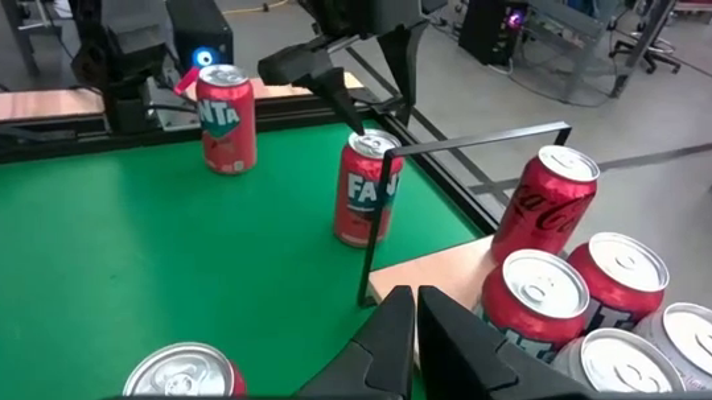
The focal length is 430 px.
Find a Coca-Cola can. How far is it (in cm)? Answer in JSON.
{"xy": [556, 190], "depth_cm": 36.4}
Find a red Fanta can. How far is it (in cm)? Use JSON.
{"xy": [365, 147], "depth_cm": 43.0}
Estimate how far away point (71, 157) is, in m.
0.53
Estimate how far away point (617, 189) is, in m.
2.31
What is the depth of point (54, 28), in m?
2.11
